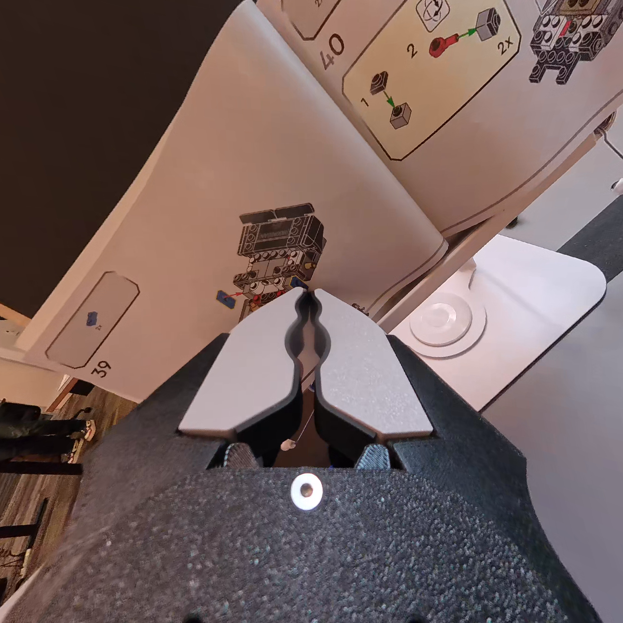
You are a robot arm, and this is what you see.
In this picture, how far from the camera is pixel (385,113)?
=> 10.7 cm
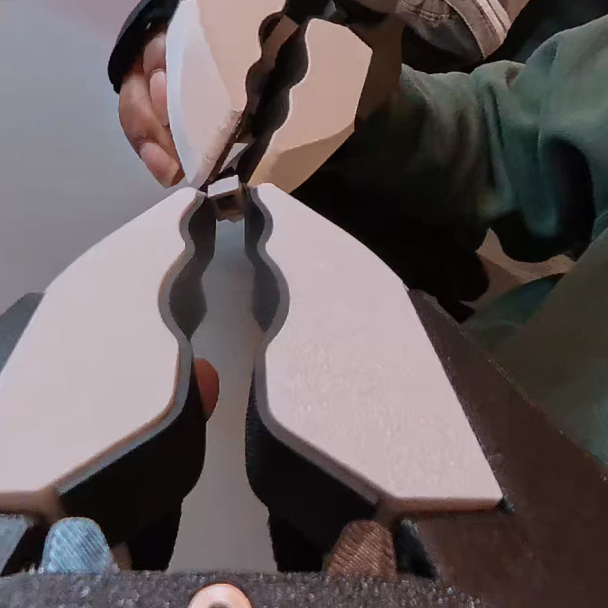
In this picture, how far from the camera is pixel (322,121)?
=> 16.1 cm
